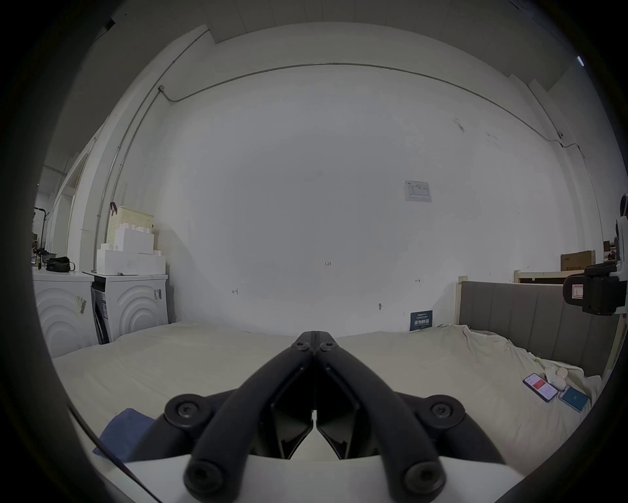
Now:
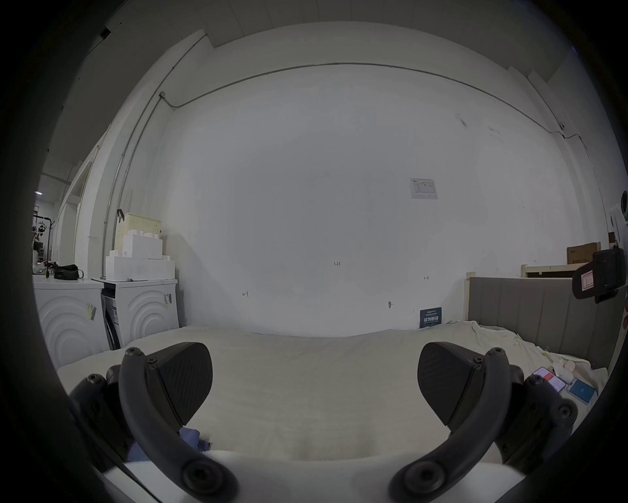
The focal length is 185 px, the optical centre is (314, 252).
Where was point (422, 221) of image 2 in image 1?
[415, 224]
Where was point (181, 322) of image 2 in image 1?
[170, 317]
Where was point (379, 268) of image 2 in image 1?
[370, 269]
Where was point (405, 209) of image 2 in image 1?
[398, 211]
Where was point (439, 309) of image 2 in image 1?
[429, 313]
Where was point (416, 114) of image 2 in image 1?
[413, 116]
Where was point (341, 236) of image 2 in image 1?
[333, 236]
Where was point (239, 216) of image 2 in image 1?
[231, 213]
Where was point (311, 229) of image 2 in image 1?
[303, 228]
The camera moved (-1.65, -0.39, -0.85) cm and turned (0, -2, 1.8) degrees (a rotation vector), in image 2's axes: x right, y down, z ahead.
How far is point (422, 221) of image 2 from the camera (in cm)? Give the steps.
Same point in image 1: (415, 224)
Lens distortion: too large to triangulate
Estimated depth ≈ 113.2 cm
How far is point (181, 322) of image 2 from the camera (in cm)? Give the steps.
Same point in image 1: (170, 317)
Lens distortion: too large to triangulate
Estimated depth ≈ 127.7 cm
